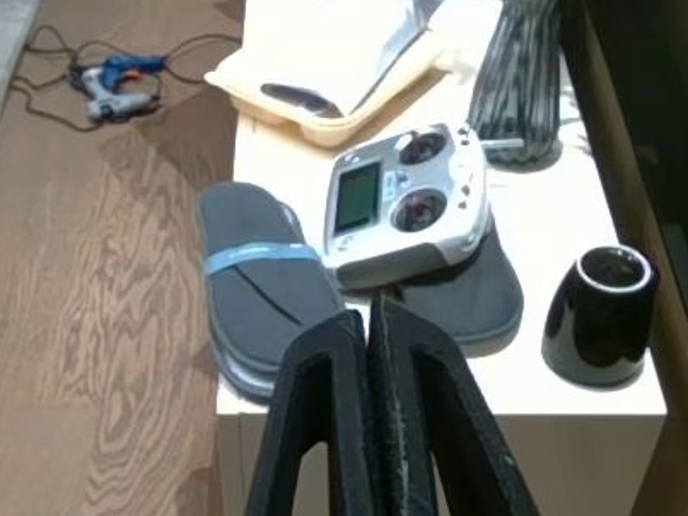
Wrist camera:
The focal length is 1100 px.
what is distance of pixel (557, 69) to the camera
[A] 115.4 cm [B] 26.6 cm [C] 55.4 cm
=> [A] 115.4 cm
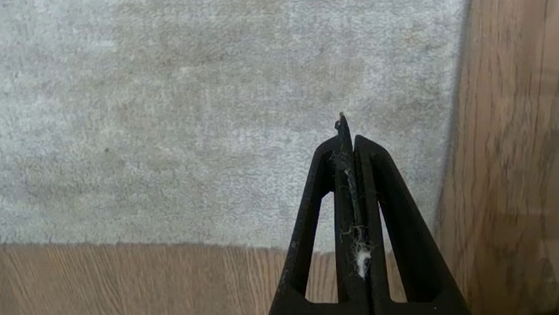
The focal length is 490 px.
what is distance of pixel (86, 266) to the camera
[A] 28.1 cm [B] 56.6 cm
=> [B] 56.6 cm
